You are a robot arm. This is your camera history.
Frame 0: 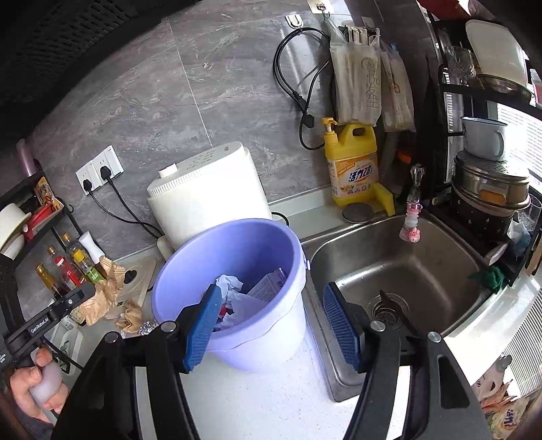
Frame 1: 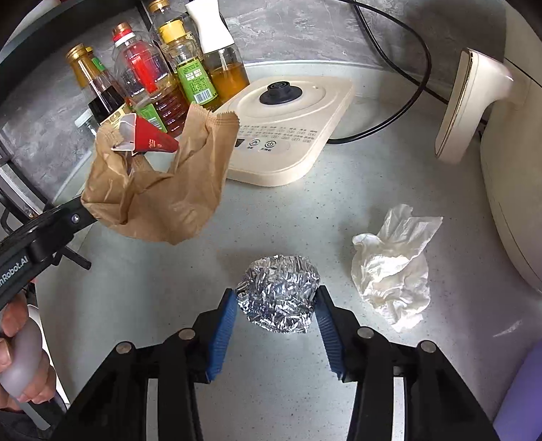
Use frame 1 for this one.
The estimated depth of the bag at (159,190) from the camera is 9 cm.
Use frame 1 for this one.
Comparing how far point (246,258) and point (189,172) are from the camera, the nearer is point (189,172).
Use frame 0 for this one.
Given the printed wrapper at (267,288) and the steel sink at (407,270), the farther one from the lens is the steel sink.
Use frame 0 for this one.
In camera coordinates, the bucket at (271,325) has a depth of 17 cm.
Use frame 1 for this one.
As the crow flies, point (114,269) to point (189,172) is 19 cm.
